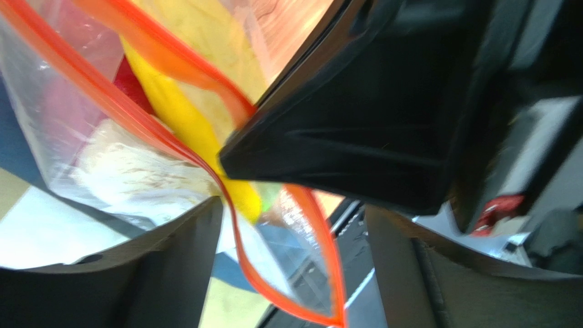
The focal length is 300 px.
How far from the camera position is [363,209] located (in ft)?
1.503

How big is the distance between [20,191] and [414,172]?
18.7 cm

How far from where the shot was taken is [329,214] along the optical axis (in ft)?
1.404

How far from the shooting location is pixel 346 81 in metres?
0.077

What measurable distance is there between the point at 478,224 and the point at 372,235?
60mm

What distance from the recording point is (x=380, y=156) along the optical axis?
0.090 meters

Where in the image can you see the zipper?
[181, 58]

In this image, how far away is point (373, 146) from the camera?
0.089 meters

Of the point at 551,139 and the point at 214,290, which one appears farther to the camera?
the point at 214,290

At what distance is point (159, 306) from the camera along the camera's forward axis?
8.0 centimetres

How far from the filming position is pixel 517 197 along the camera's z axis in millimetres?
74

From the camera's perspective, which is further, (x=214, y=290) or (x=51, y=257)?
(x=214, y=290)

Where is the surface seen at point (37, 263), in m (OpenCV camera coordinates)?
(-0.135, 0.051, 0.153)

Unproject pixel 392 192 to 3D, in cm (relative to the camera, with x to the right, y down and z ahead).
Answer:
(3.3, 0.9, 10.0)

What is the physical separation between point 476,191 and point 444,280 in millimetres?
23

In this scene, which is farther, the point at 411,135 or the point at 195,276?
the point at 195,276

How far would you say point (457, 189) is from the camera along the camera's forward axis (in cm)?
8.4

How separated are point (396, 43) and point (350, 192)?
0.053 metres
